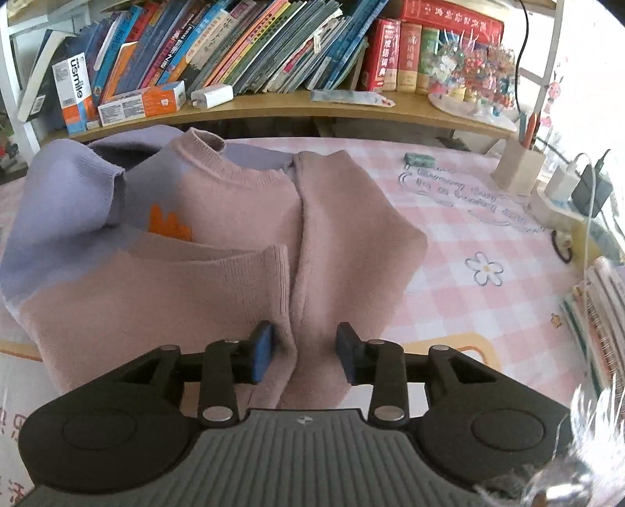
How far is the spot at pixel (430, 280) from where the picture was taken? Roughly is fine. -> 228 mm
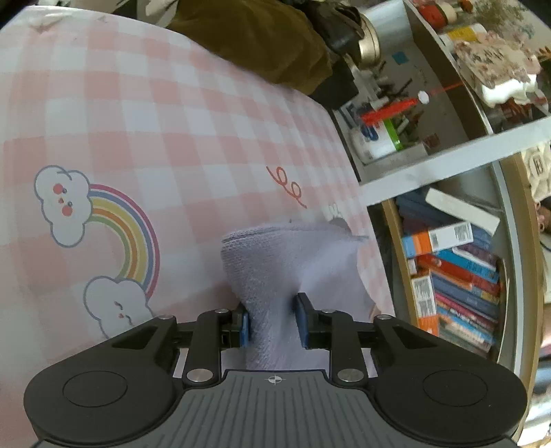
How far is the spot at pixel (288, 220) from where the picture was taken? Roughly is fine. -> 238 mm
